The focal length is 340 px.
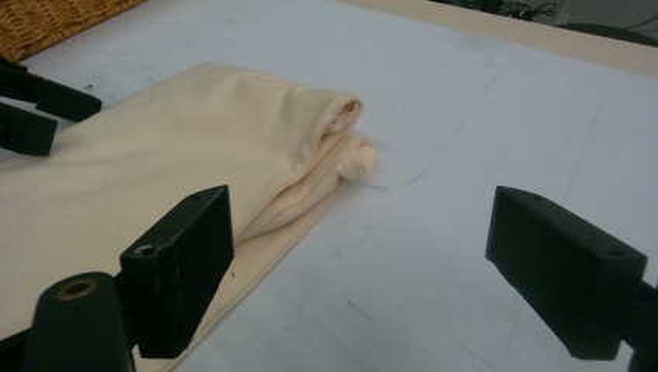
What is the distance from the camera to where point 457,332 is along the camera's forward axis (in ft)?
0.468

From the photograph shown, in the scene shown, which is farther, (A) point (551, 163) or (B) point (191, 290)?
(A) point (551, 163)

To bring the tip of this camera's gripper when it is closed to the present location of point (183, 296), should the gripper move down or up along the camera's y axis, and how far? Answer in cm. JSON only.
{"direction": "down", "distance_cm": 1.8}

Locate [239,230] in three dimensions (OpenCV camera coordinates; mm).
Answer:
(-44, 22, 169)

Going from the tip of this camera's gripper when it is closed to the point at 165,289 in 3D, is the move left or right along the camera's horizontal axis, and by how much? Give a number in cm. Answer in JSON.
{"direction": "left", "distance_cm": 4.2}

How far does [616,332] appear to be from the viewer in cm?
6.6

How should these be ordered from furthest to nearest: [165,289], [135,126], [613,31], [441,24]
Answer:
[613,31], [441,24], [135,126], [165,289]

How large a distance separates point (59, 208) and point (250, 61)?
0.625 feet

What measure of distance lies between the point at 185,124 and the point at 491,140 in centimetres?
19.4

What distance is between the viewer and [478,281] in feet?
0.514

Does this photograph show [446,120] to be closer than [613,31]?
Yes

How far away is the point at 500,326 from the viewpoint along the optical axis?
0.143 meters

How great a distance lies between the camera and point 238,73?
0.755 feet

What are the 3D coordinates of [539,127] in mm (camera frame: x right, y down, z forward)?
(137, -37, 217)

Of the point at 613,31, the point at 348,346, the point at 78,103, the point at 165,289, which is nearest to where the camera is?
the point at 165,289

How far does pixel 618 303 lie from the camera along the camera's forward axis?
6.4 cm

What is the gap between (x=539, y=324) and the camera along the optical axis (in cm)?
14.2

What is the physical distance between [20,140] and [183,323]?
0.188 m

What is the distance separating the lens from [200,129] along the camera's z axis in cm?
21.2

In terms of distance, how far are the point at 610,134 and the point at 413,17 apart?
21.9cm

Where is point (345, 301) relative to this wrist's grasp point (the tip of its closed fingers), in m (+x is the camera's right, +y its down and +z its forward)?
(-0.001, 0.047, 0.044)

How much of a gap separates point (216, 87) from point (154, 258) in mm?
182

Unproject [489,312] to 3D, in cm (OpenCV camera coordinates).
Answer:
(7.1, 5.6, 14.7)

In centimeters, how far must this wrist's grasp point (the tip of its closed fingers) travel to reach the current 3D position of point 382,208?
7.8

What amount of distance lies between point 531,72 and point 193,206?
0.893ft

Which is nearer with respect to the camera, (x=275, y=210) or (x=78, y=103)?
(x=275, y=210)

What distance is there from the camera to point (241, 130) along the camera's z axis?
0.208 meters
